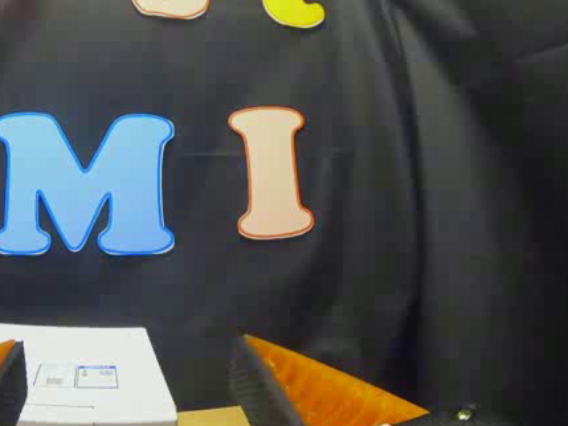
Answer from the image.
**Question:** Checking: how far is the spot at pixel (x=440, y=81) from my camera right now? (Unit: centimeters)
**Answer:** 87.9 centimeters

**Question:** Depth estimate for the spot at pixel (x=84, y=237), please. (Unit: centimeters)
**Answer:** 72.7 centimeters

**Question:** Is the separation between the spot at pixel (x=301, y=115) and the camera under 50 centimeters?
**Answer:** no

**Question:** Between the spot at pixel (x=358, y=93) and the spot at pixel (x=490, y=184), how far is it? (Unit: centimeters)
**Answer:** 38.5 centimeters

